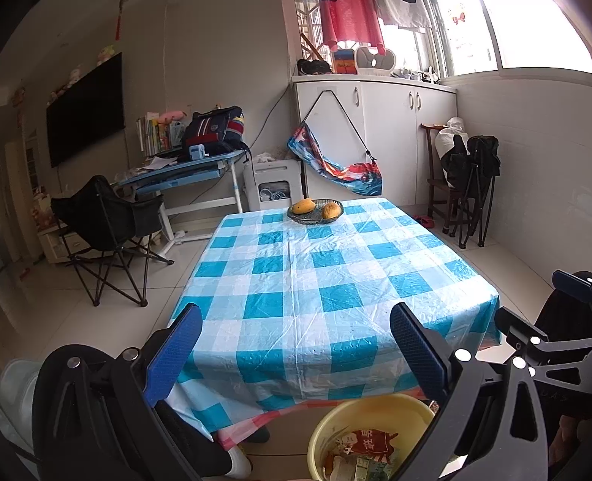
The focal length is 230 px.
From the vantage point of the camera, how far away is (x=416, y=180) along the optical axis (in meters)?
1.462

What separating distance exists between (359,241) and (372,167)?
3.494ft

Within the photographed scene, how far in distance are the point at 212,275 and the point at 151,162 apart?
134.0 centimetres

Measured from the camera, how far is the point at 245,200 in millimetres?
1535

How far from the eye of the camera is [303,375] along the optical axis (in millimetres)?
249

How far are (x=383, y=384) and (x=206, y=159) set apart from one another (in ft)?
3.742

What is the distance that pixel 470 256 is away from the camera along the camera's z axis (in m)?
1.058

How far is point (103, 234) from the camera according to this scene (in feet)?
2.648

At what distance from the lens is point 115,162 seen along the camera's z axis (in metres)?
1.465

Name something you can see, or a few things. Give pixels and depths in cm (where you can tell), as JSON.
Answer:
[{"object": "table", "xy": [334, 266], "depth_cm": 39.5}, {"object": "fruit bowl", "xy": [315, 211]}, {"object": "yellow basin", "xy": [372, 418], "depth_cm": 35.3}, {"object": "red wrapper", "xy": [370, 440]}, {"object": "black folding chair", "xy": [106, 228], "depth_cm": 79.1}, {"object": "blue desk", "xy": [182, 171]}]

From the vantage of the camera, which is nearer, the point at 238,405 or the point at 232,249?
the point at 238,405

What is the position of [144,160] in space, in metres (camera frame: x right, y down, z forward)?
(-1.052, -0.559, 1.317)

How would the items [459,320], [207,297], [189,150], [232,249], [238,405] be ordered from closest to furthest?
[459,320] < [238,405] < [207,297] < [232,249] < [189,150]

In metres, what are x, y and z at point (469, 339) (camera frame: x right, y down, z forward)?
(0.269, 0.154, 0.265)

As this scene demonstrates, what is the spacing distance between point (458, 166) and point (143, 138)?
77.77 inches

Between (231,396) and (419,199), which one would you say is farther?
(419,199)

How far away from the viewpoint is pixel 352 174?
4.506 ft

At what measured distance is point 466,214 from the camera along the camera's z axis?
122.9cm
